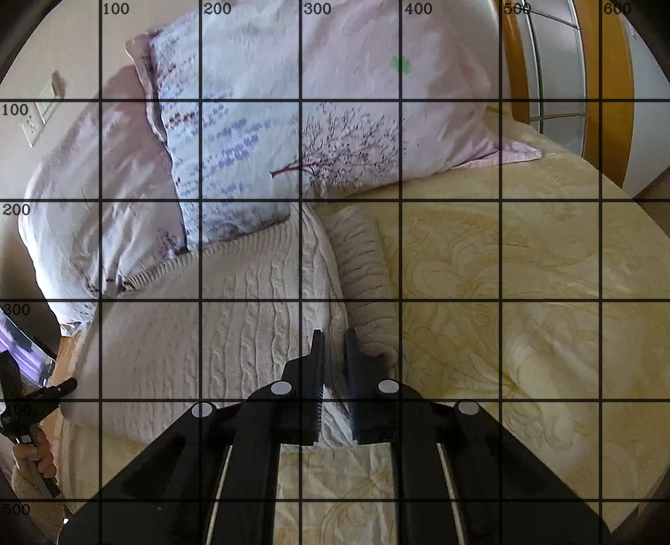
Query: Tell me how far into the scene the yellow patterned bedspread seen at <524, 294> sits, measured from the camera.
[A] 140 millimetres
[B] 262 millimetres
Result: [A]
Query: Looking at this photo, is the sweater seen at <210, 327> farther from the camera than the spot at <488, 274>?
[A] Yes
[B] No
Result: [A]
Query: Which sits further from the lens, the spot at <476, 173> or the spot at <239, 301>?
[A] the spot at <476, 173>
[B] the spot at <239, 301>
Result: [A]
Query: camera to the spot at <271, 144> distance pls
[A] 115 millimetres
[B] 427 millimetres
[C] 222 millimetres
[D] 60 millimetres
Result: [C]
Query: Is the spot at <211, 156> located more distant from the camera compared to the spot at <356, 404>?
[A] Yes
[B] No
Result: [A]
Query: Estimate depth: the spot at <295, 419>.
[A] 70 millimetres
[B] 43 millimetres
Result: [A]
